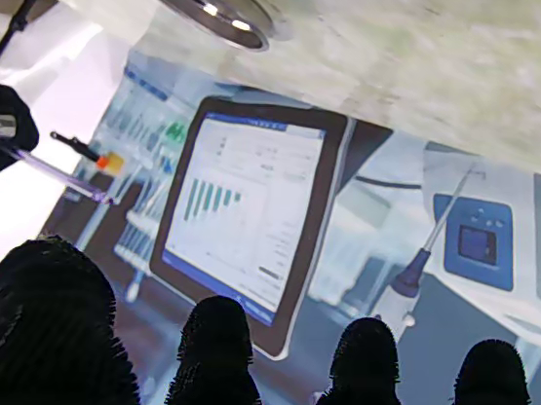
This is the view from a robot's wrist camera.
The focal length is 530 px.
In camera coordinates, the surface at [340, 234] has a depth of 28.6 inches.
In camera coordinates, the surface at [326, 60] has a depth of 20.9 inches.
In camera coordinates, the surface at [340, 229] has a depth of 28.8 inches.
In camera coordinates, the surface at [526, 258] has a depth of 21.7 inches.
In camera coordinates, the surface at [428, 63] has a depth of 16.1 inches.
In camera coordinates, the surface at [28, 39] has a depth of 53.0 inches.
